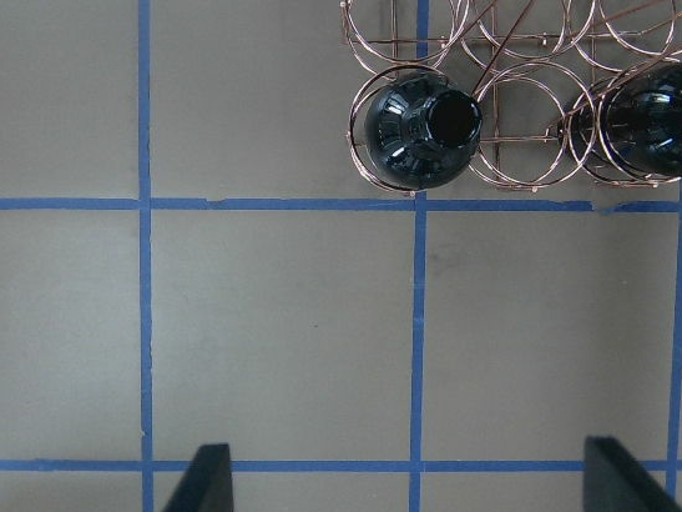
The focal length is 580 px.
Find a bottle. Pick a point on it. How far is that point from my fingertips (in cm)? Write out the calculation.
Where the fingertips would meet: pixel (404, 453), depth ≈ 16.0 cm
Bottle: pixel (423, 124), depth ≈ 26.5 cm
Ahead = object depth − fingertip depth = 26.5 − 16.0 = 10.5 cm
Right of the fingertips ≈ 1.6 cm
Down from the fingertips ≈ -11.1 cm
Straight-line distance = √(ahead² + right² + down²) = √(10.5² + 1.6² + (-11.1)²) = 15.4 cm
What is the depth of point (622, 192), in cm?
51.2
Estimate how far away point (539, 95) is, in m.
0.51
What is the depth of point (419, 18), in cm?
50.0
